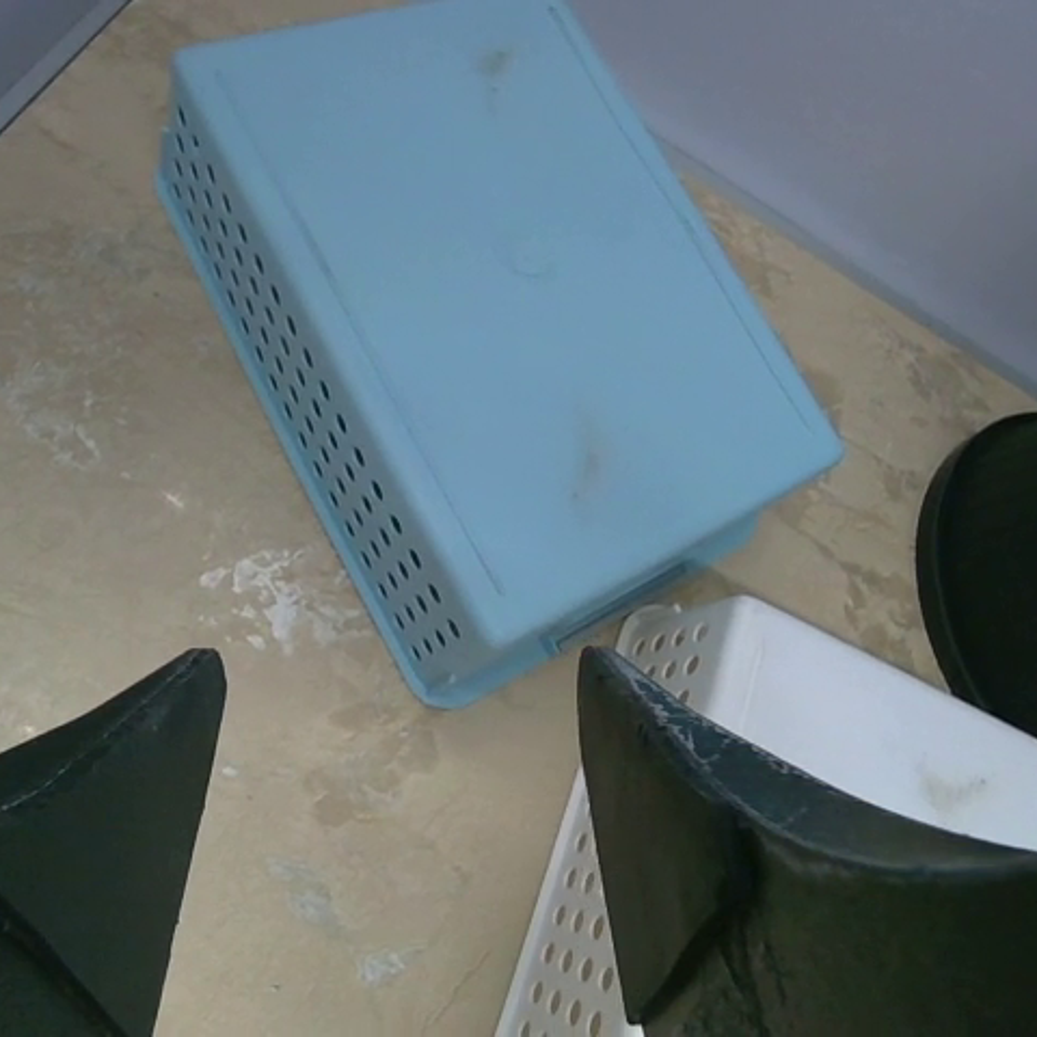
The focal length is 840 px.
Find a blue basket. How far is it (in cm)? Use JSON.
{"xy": [532, 398], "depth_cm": 32.0}
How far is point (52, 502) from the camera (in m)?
0.343
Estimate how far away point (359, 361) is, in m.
0.307
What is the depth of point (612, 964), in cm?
29.0
